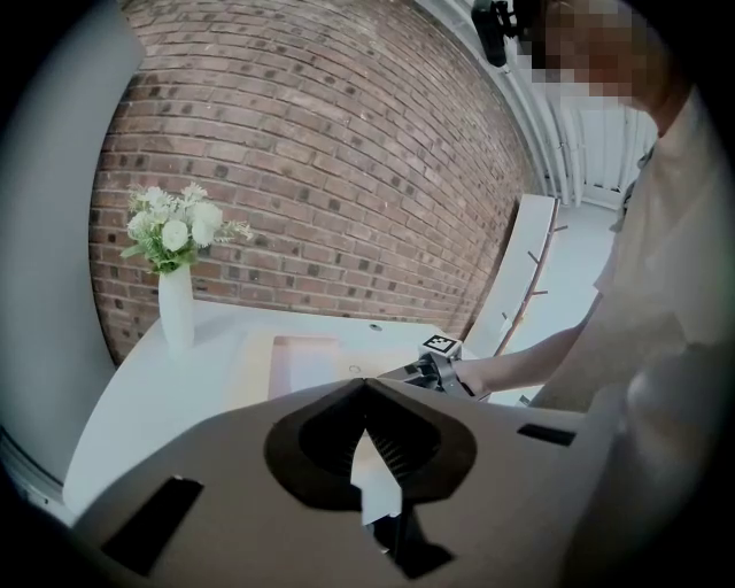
Input: Depth to the spot at pixel column 439, row 317, please. (in cm) Tell me briefly.
Output: The z-distance from the camera to the spot at pixel column 439, row 317 is 110.8 centimetres.
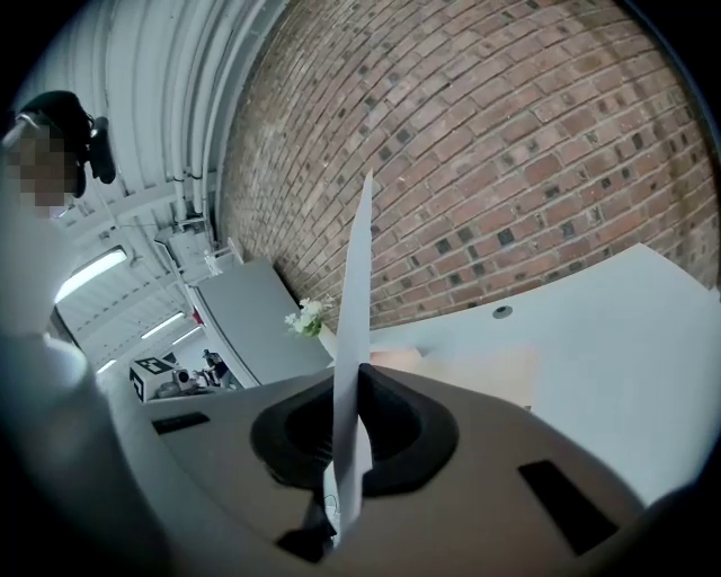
Input: Depth to the spot at pixel column 241, row 329, please. (in cm) Tell me briefly.
Output: The z-distance from the camera to the spot at pixel column 241, row 329 is 85.5 centimetres.
